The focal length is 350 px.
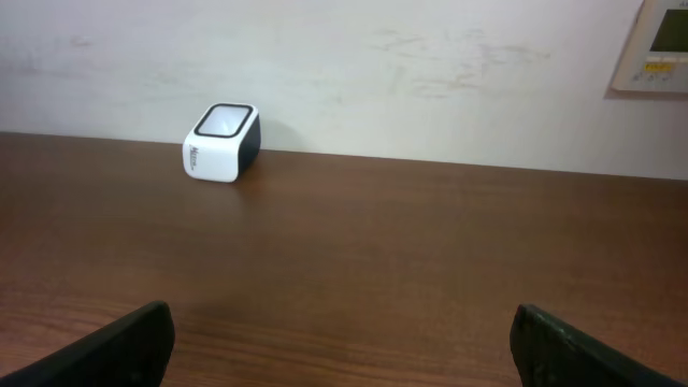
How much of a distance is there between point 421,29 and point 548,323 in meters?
0.533

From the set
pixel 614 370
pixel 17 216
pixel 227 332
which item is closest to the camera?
pixel 614 370

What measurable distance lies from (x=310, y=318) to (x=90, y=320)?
0.627ft

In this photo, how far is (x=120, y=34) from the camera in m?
0.587

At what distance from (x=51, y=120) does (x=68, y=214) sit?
1.199ft

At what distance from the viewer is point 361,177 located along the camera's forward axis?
563mm

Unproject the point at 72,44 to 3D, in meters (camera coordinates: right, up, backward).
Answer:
(-0.470, 0.259, -0.605)

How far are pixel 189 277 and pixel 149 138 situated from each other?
0.433 metres

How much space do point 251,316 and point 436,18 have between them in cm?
48.0

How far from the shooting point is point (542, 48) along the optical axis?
1.704 feet

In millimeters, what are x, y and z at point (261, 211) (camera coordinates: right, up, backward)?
(-106, -25, -466)

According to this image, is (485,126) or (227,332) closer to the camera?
(227,332)

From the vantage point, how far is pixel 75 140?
2.193ft

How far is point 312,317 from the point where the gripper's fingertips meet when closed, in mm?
233

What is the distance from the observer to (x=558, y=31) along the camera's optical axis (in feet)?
1.659

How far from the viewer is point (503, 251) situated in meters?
0.406

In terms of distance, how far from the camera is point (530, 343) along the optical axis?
8.5 cm

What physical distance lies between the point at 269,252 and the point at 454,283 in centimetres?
20.1

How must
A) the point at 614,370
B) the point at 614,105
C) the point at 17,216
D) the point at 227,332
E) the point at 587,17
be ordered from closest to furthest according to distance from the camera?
the point at 614,370 → the point at 227,332 → the point at 17,216 → the point at 587,17 → the point at 614,105

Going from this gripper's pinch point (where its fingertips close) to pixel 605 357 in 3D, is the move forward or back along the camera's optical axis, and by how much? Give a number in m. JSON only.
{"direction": "back", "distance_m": 0.031}

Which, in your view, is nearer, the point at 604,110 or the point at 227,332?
the point at 227,332

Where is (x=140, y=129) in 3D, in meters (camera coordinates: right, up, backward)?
(-0.386, 0.121, -0.667)

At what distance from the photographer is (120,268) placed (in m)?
0.362

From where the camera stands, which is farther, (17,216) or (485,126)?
(485,126)

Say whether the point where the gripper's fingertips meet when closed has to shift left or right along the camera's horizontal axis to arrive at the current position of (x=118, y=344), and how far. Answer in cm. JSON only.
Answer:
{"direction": "left", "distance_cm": 4.7}

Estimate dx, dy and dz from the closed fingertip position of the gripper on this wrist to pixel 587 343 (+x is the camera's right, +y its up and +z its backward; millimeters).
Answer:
(49, 5, 26)

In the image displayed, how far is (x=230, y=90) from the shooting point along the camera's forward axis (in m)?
0.609
